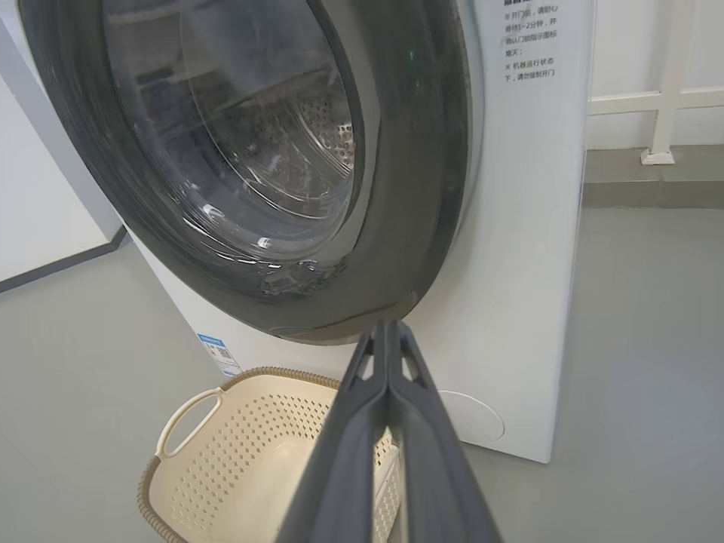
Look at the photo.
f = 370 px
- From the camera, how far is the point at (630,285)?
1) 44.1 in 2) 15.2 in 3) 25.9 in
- 3
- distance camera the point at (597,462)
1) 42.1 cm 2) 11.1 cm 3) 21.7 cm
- 1
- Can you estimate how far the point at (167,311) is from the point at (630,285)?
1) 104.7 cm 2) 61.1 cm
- 1
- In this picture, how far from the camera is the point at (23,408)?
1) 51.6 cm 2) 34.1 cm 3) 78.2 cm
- 3
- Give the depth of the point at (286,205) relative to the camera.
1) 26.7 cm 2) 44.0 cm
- 2
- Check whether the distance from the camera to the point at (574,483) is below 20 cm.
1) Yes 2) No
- 2
